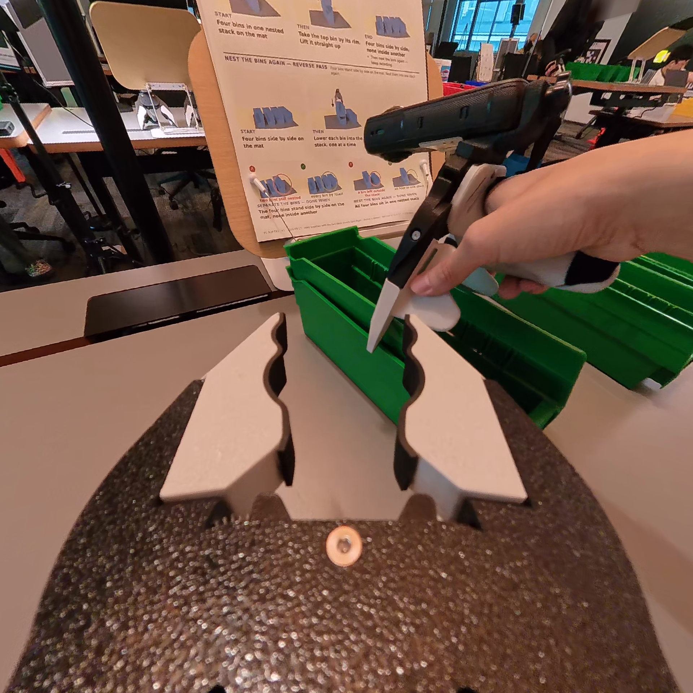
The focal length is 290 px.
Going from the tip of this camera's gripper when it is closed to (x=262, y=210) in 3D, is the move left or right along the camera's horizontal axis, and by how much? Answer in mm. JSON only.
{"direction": "left", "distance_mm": 104}

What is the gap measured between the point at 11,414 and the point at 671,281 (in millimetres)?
777

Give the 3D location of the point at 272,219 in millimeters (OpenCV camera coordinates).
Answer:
(-93, -159, 365)

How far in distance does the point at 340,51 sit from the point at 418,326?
42.1 centimetres

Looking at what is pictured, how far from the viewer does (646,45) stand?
2.281m

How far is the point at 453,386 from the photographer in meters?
0.091

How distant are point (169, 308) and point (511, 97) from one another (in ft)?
1.501

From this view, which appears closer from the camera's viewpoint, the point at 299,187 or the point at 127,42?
the point at 299,187

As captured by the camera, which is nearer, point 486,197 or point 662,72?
point 486,197

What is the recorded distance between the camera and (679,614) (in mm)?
217

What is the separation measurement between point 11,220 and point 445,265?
3248 mm

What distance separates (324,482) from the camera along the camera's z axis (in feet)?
0.891

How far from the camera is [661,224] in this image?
0.134 meters

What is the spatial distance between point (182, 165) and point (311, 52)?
52.28 inches

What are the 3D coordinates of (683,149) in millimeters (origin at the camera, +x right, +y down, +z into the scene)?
(141, -82, 121)

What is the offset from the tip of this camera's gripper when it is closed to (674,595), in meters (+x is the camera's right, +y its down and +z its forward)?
(0.253, 0.207, 0.072)

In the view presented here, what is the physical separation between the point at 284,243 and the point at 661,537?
0.483 meters

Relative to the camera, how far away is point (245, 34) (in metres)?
0.311

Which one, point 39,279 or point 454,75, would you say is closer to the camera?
point 39,279

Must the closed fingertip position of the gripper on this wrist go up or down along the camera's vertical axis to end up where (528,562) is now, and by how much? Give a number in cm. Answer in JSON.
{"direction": "down", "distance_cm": 5.3}

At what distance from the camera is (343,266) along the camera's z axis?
39.1 cm

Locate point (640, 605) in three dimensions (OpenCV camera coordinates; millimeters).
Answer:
(48, 42, 47)

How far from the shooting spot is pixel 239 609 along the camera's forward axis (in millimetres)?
43

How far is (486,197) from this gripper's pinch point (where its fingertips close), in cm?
14.7

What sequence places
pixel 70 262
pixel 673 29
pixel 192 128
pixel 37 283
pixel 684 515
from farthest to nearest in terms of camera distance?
pixel 673 29 > pixel 70 262 > pixel 37 283 > pixel 192 128 > pixel 684 515

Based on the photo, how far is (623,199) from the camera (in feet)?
0.440

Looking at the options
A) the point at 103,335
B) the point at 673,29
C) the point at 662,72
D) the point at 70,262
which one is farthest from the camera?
the point at 662,72
